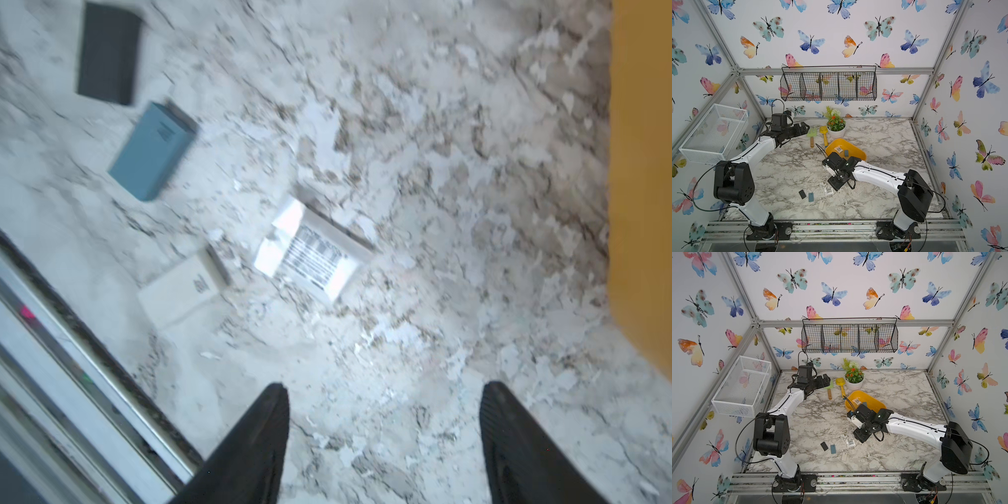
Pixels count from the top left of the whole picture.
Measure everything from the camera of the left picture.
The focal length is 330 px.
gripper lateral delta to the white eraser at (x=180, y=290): left 0.108 metres
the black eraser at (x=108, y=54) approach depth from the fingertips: 0.122 metres
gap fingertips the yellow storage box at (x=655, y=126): 0.133 metres
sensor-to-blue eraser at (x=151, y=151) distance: 0.173 metres
